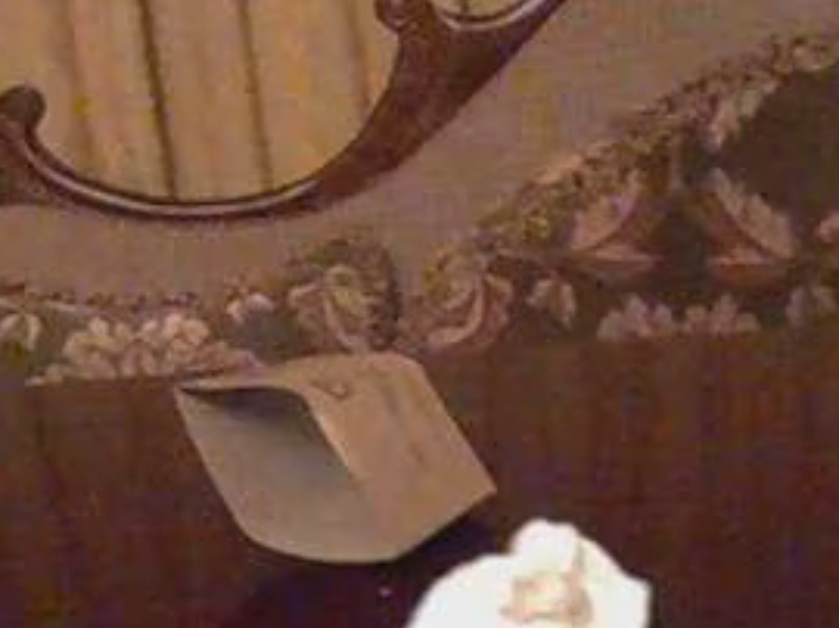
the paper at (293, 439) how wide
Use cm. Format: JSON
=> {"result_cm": 7.8}
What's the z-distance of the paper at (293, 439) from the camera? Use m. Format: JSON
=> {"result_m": 0.416}
